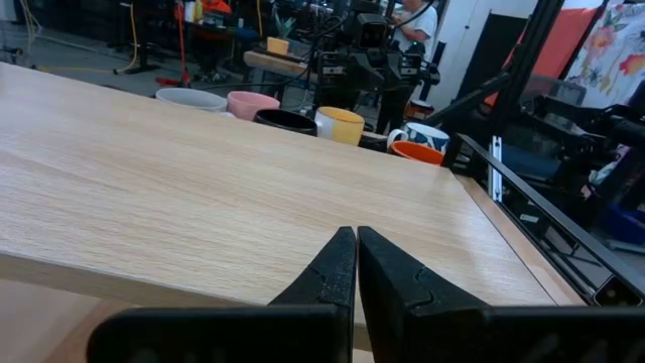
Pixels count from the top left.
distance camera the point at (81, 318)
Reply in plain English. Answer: The point at (81, 318) has a depth from the camera of 26.6 centimetres.
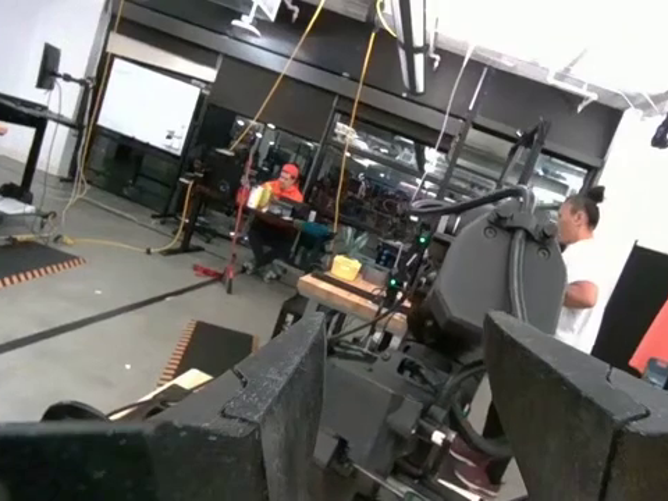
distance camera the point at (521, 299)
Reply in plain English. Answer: The point at (521, 299) has a depth from the camera of 22.5 centimetres.
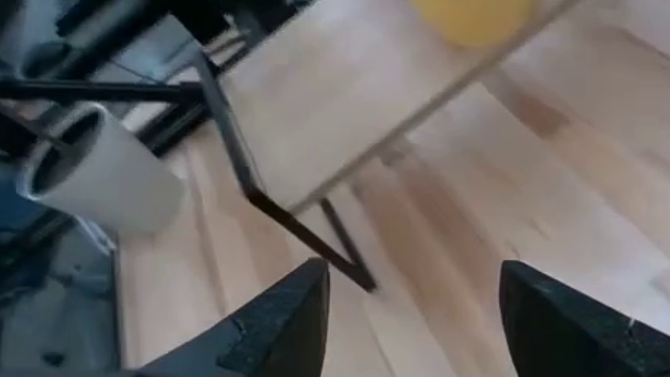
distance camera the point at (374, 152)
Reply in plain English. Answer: The point at (374, 152) has a depth from the camera of 32.1 centimetres.
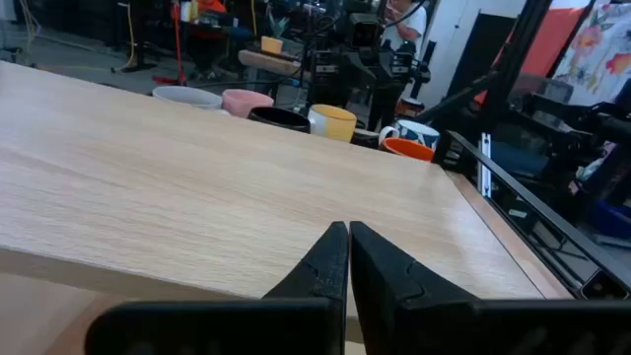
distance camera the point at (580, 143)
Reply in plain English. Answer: The point at (580, 143) has a depth from the camera of 73.5 centimetres.
